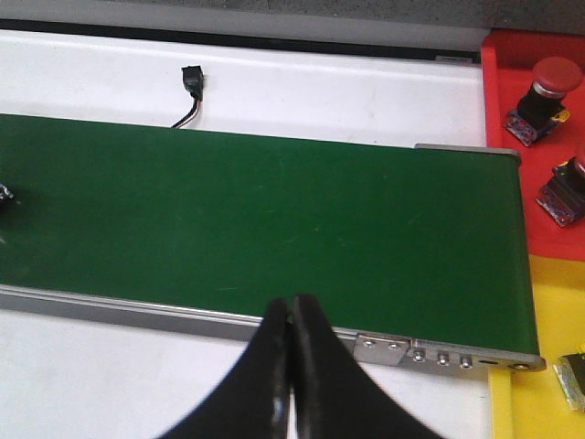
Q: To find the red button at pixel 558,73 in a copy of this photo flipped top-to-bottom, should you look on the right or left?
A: right
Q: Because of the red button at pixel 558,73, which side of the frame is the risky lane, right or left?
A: right
